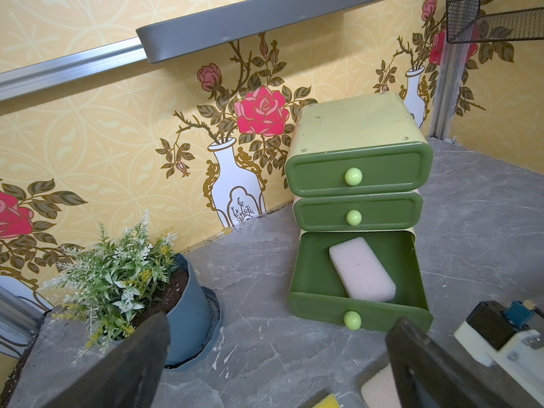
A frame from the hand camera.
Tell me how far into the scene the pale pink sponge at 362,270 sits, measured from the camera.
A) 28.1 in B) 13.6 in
B
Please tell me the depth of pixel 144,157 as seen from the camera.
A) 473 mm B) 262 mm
A
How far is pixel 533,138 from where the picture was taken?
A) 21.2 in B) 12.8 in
A
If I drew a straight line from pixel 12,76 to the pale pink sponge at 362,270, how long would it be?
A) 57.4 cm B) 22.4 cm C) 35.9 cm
A
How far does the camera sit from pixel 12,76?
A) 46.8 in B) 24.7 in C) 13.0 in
C
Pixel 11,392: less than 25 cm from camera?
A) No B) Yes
A
